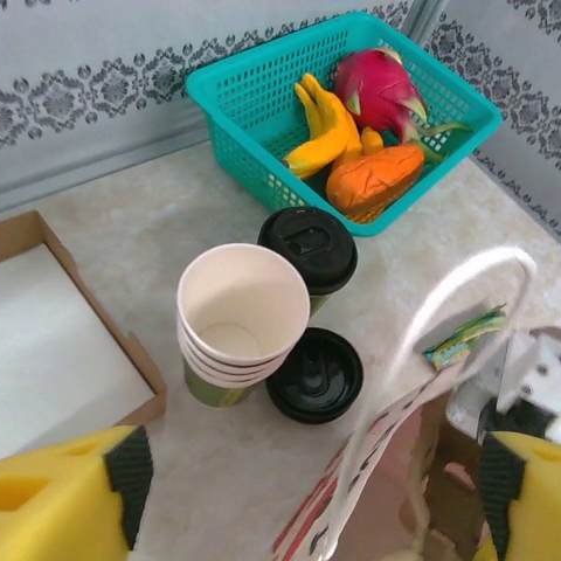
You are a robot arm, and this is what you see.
[request] Sideways adjustment for the coffee cup at pixel [307, 243]?
[reply] Left: 0.6 centimeters.
